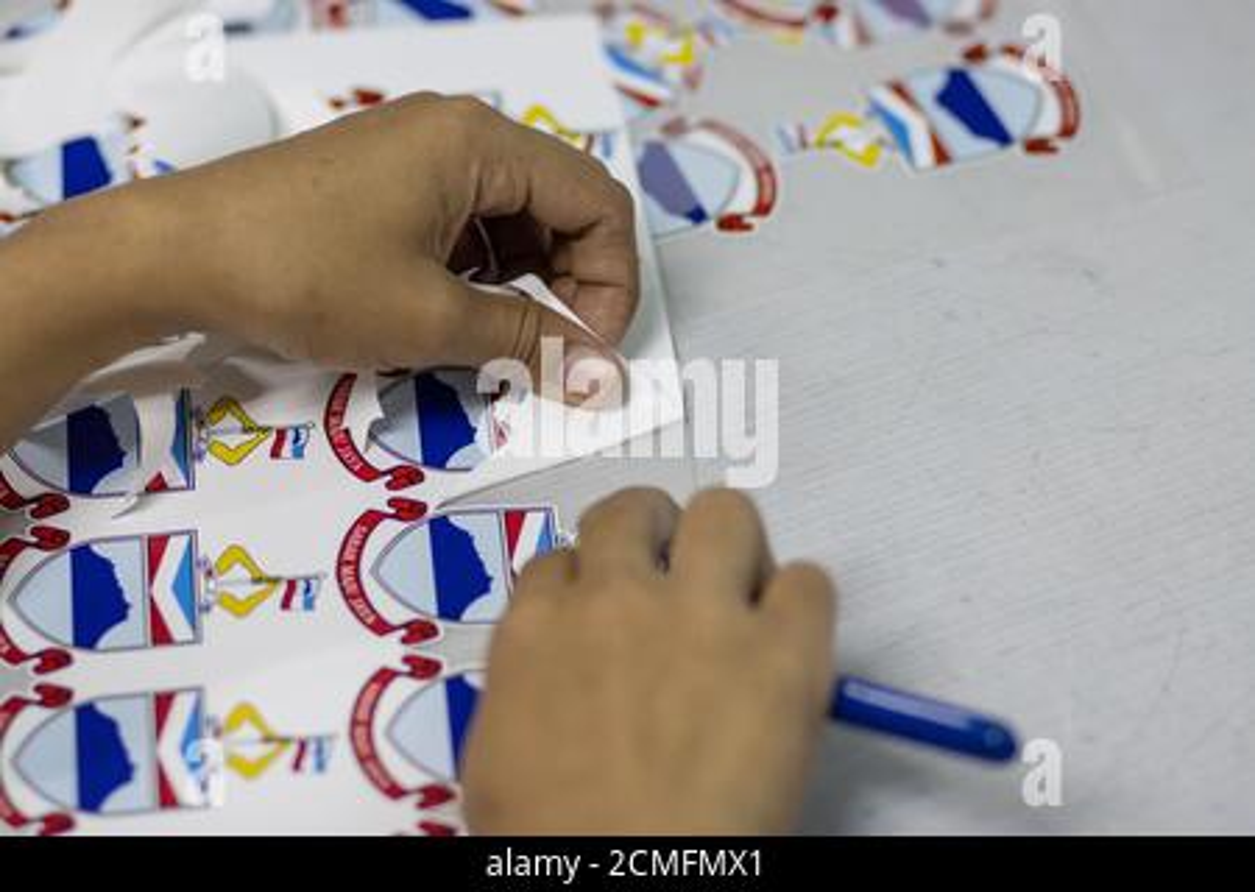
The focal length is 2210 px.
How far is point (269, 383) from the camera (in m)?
0.578
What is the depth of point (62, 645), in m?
0.537
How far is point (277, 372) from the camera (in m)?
0.579
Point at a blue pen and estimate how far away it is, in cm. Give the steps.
Location: (921, 720)
Edge pixels: (832, 695), (1019, 748)
Size in the image = sqrt((1019 - 832)^2 + (748 - 695)^2) = 194 px
True size: about 4.2 cm
Depth = focal length * true size / size in the image = 2210 * 4.2 / 194 = 47.8 cm
